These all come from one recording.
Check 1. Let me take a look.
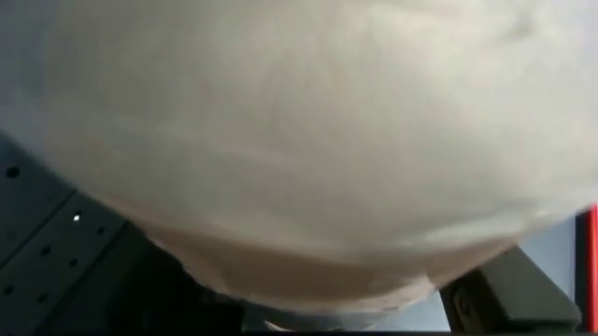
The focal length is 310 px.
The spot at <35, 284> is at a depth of 0.19 m.
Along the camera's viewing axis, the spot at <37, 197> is 0.18 m out.
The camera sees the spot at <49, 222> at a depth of 0.19 m.
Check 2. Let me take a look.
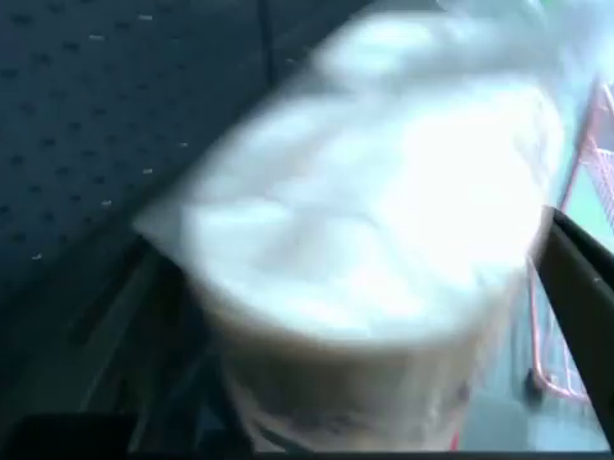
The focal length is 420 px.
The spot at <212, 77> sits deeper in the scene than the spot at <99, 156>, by 0.10 m.
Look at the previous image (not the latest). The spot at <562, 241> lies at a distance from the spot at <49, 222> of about 0.31 m.
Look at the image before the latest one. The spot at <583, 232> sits 0.18 m from the camera.
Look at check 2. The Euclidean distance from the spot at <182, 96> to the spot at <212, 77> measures 0.05 m.
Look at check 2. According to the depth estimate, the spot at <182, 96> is 0.43 m from the camera.
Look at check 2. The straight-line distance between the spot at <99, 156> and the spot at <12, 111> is 0.07 m.
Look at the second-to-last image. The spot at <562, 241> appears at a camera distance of 0.18 m.
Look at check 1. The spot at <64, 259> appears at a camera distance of 0.20 m.
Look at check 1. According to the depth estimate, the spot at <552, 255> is 0.18 m from the camera.
